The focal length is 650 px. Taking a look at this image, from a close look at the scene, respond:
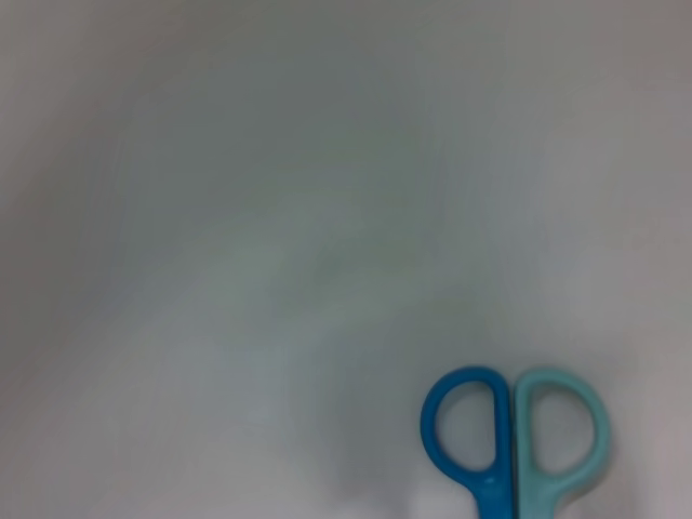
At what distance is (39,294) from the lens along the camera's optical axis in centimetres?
21.7

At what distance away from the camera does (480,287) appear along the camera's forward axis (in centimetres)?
19.8

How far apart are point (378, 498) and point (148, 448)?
0.242ft

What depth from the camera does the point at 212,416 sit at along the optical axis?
0.673 ft

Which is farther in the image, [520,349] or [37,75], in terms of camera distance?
[37,75]

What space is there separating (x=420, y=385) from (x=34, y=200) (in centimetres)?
14.1

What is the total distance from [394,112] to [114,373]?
0.122 meters

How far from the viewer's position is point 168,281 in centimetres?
21.1

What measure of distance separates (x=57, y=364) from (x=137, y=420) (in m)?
0.033

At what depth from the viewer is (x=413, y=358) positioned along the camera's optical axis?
0.650ft

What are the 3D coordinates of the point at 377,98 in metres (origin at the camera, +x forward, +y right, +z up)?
(0.207, 0.008, 0.051)

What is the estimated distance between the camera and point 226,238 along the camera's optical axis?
0.210 metres

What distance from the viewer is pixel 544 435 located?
7.43 inches

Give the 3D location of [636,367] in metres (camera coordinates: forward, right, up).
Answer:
(0.189, 0.081, -0.030)

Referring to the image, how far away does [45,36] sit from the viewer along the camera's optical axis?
0.224 metres

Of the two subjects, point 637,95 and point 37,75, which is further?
point 37,75

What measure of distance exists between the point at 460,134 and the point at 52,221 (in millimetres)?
136

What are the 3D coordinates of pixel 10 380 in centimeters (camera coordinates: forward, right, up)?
(21.6, -11.2, -3.9)

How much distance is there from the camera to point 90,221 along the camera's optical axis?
0.217 m

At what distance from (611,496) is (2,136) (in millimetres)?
223
